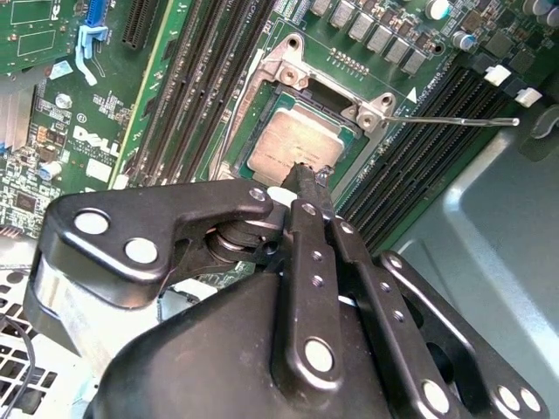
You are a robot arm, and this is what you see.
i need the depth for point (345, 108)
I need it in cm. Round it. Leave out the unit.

18

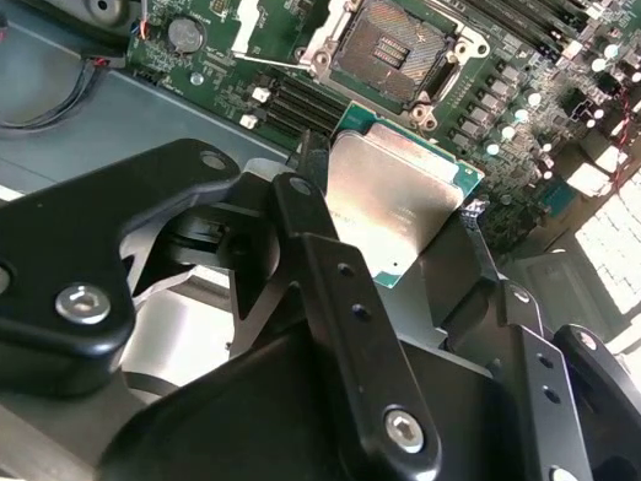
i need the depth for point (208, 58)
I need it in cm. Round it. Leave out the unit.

30

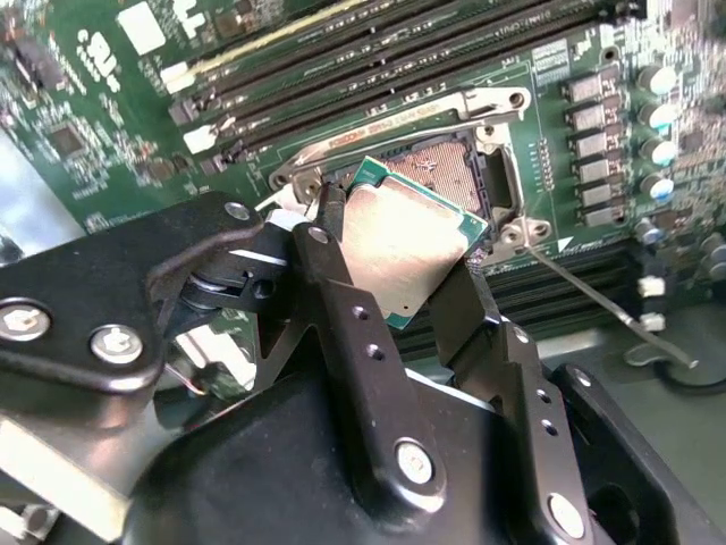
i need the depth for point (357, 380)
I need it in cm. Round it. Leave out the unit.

7

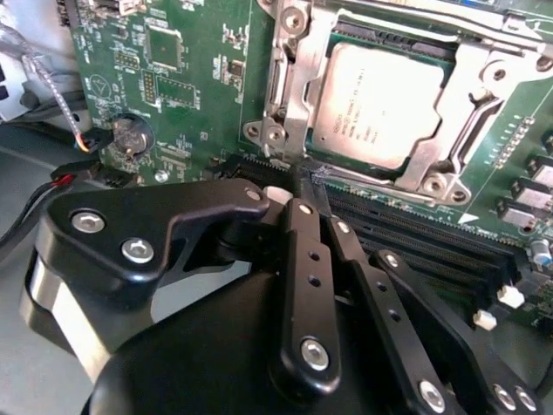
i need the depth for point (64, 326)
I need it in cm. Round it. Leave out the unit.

7

